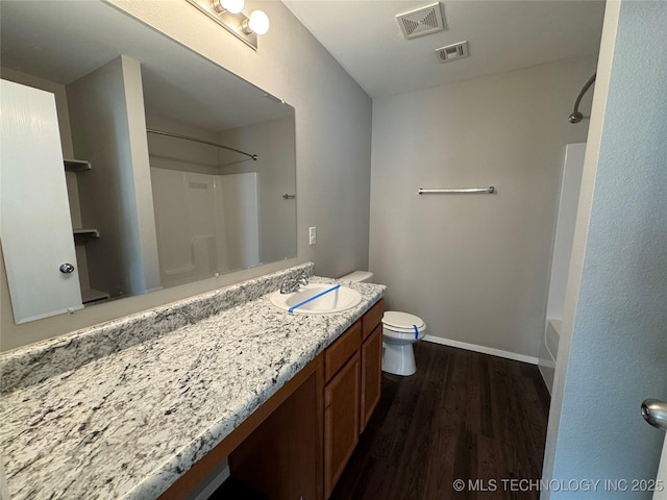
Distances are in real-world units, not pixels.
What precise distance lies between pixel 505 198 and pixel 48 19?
2.60 metres

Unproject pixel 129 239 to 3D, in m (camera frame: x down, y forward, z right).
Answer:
(-0.04, 0.86, -0.67)

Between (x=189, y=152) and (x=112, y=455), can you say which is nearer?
(x=112, y=455)

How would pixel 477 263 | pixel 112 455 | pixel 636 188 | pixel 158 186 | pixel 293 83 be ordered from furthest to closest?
pixel 477 263
pixel 293 83
pixel 158 186
pixel 636 188
pixel 112 455

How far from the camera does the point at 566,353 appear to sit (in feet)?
2.72

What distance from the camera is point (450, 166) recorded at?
2.30m

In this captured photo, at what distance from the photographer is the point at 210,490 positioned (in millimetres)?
1225

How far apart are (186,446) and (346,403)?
0.85 m

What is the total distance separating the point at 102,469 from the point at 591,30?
280 centimetres

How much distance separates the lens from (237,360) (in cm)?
76

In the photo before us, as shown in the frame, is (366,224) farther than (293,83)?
Yes

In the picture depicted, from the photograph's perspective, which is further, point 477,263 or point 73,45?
point 477,263

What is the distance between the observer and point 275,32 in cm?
136

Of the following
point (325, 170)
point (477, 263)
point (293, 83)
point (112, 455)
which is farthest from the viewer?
point (477, 263)

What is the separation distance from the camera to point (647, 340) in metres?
0.71

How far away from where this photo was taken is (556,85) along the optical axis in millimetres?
1924

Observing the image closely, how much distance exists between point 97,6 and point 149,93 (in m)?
0.22

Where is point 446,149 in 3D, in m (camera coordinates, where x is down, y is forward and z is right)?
(-0.88, 2.30, 0.99)

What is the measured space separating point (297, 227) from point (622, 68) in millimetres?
1396

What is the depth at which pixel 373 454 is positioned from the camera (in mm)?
1402

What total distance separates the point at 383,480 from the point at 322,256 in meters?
1.28

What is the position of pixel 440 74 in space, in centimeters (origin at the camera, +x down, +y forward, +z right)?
(-139, 209, 84)

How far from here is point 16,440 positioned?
0.50 meters
